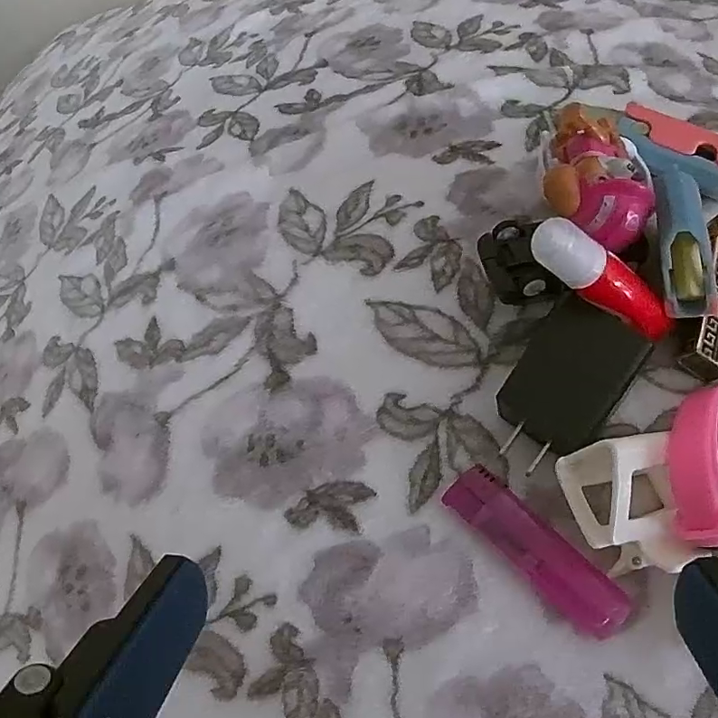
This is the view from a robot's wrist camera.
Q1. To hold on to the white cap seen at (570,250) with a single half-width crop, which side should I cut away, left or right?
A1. Left.

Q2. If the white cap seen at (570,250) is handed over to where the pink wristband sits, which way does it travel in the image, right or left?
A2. Right.

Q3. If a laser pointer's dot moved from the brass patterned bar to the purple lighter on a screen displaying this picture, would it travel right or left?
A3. Left.

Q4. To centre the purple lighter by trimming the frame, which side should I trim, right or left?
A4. Left.

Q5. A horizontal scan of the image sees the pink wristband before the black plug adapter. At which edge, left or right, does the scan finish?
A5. Left.

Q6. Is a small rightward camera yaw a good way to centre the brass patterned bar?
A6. Yes.

